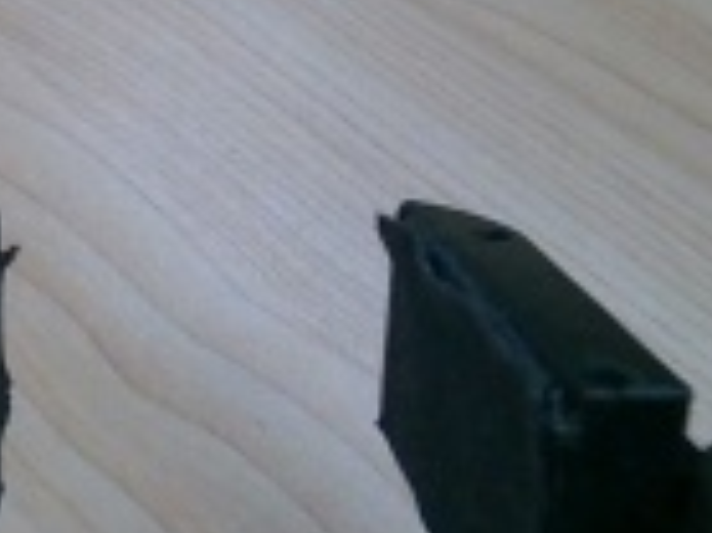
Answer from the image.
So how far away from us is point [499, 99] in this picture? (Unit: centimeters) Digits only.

24

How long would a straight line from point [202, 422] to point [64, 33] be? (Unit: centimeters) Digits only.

10

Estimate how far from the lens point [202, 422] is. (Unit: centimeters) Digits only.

20

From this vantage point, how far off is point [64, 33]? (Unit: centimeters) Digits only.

24

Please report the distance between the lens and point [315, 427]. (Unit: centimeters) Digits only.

20

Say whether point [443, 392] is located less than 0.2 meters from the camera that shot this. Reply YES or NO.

YES.

